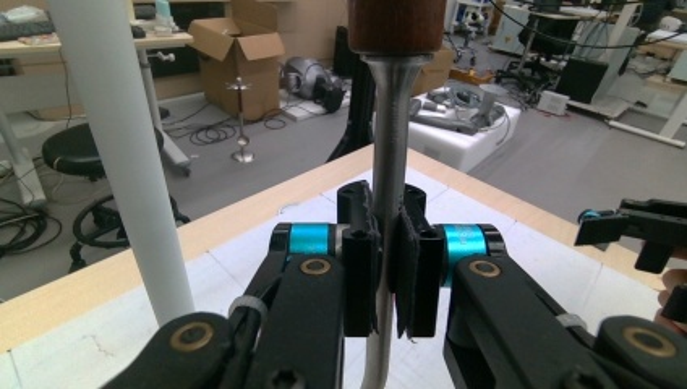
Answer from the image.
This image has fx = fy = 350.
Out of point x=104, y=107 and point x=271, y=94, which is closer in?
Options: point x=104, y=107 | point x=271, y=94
point x=104, y=107
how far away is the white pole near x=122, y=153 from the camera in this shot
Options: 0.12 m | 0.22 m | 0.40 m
0.12 m
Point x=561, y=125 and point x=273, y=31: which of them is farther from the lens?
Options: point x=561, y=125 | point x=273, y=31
point x=561, y=125
